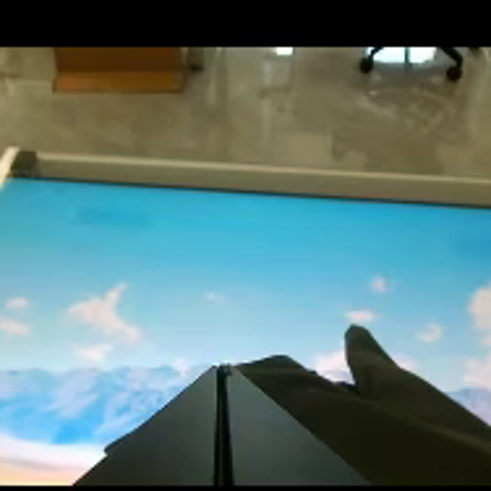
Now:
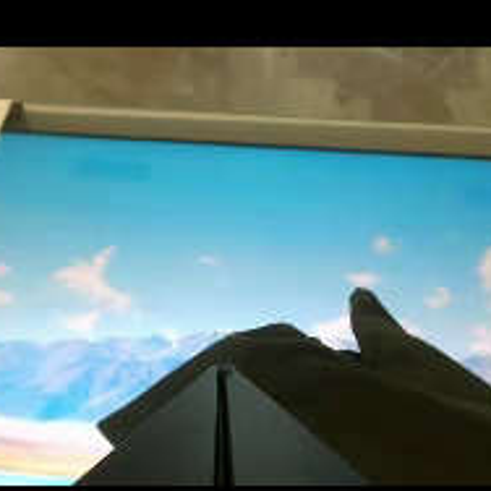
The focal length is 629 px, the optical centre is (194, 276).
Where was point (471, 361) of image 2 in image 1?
[463, 393]
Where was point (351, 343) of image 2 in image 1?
[346, 375]
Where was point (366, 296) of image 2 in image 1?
[361, 332]
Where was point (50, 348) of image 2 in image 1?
[63, 378]
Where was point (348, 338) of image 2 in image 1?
[343, 370]
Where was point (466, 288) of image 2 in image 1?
[458, 324]
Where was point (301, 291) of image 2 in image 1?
[302, 326]
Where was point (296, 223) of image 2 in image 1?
[296, 263]
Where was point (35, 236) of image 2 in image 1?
[48, 273]
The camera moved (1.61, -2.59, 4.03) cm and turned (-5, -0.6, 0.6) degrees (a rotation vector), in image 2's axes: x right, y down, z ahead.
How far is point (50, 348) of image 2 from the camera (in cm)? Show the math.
Match in image 1: (63, 378)
Lens distortion: small
Corrected for the turn = (63, 378) rotated by (5, 0.6, -0.6) degrees = (72, 323)
Disparity in y = 323 - 348 = -25 px
Pixels from centre = 323 - 276 = 47 px
Depth = (focal length · move down - pixels from centre · move ahead) / disparity = (629 · (-2.59) - 47 · 4.03) / (-25) = (-1629.11 - 189.41) / (-25) = -1818.52 / (-25) = 72.7 cm
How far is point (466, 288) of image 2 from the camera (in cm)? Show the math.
Match in image 1: (458, 324)
Lens distortion: small
Corrected for the turn = (458, 324) rotated by (5, 0.6, -0.6) degrees = (465, 266)
Disparity in y = 266 - 288 = -22 px
Pixels from centre = 266 - 276 = -10 px
Depth = (focal length · move down - pixels from centre · move ahead) / disparity = (629 · (-2.59) - (-10) · 4.03) / (-22) = (-1629.11 - (-40.3)) / (-22) = -1588.81 / (-22) = 72.2 cm
